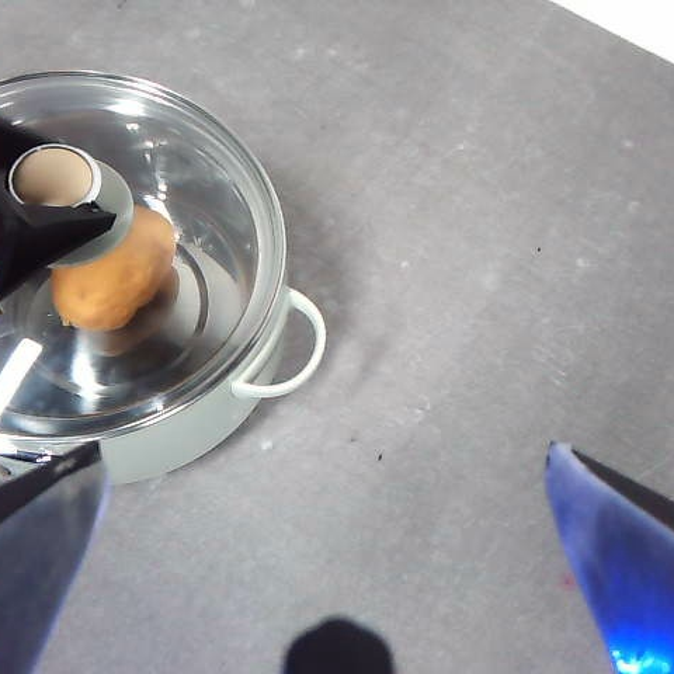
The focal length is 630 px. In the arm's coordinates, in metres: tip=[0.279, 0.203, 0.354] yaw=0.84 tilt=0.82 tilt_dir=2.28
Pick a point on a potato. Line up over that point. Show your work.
Potato: at (113, 278)
Spot straight below the gripper: (254, 578)
Offset right in the image ≈ -0.104 m
Offset up in the image ≈ 0.169 m
Image right, in the arm's axes = (cos(yaw), sin(yaw)) = (cos(0.84), sin(0.84)) = (0.667, 0.745)
Image up, in the arm's axes = (-sin(yaw), cos(yaw)) = (-0.745, 0.667)
Move = offset right · image right + offset up · image up = -0.104 · (0.667, 0.745) + 0.169 · (-0.745, 0.667) = (-0.195, 0.035) m
Target = tip + move = (0.279, 0.203) + (-0.195, 0.035) = (0.084, 0.238) m
Length of the move = √((-0.195)² + 0.035²) = 0.198 m
Lined up before moving (within 0.02 m)? 0.198 ≥ 0.02, so no
